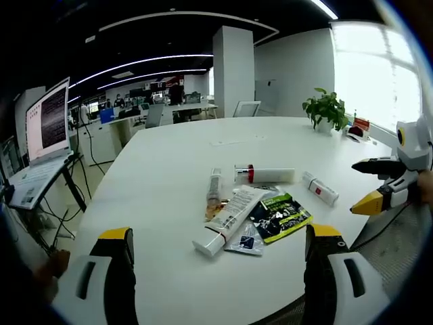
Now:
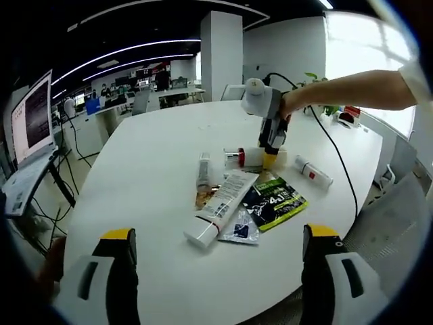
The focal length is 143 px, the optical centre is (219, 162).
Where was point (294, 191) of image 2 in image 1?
[300, 206]
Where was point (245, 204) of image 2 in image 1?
[252, 218]
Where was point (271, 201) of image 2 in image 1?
[277, 215]
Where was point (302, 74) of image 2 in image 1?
[311, 89]
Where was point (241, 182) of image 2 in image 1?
[250, 197]
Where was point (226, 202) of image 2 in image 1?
[234, 215]
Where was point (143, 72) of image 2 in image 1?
[157, 85]
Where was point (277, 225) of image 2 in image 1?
[281, 238]
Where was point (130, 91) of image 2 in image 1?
[144, 103]
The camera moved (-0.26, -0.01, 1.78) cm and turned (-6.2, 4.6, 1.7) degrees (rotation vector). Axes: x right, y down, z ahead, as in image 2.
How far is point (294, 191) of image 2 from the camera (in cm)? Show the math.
In image 1: (300, 206)
Lens distortion: too large to triangulate
Depth ≈ 27.0 cm
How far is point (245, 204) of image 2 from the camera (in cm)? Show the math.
In image 1: (252, 218)
Lens distortion: too large to triangulate
Depth ≈ 24.7 cm
